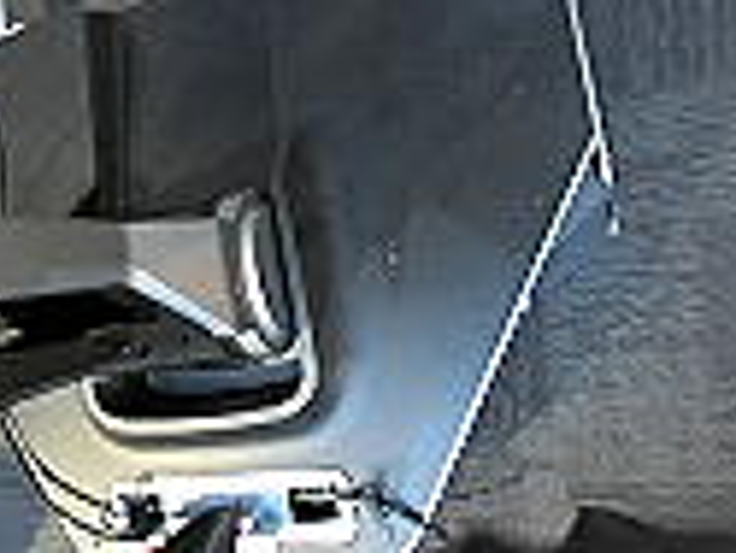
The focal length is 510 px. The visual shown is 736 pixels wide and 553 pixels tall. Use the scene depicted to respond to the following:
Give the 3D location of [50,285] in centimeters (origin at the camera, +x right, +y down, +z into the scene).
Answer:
(-13.9, 0.4, 21.1)

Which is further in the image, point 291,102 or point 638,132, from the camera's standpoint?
point 638,132

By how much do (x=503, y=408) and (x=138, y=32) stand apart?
620 mm

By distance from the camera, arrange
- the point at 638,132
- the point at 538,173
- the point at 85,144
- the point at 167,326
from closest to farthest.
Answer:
the point at 167,326
the point at 538,173
the point at 85,144
the point at 638,132

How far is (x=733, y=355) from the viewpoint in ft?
2.061

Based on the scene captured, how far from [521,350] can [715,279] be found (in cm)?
22.6

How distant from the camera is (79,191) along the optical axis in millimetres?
471

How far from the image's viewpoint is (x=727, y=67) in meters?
0.613

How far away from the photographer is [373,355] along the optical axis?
1.311 ft

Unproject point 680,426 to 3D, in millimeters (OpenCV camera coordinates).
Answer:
(368, 178, 645)

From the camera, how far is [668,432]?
648 mm

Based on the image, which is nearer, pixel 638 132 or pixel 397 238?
pixel 397 238

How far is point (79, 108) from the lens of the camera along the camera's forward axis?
1.568ft

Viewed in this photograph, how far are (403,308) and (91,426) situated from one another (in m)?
0.308

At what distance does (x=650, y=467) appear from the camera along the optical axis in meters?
0.654

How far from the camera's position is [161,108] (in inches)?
19.42

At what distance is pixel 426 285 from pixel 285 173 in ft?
0.448

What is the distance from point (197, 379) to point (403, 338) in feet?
0.676

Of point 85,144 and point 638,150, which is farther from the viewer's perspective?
point 638,150

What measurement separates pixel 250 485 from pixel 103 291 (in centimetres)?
22.8

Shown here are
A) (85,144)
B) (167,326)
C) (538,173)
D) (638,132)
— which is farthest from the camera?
(638,132)

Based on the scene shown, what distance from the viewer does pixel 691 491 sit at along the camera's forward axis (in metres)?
0.647

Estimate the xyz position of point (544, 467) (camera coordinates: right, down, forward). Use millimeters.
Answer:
(224, 245, 680)
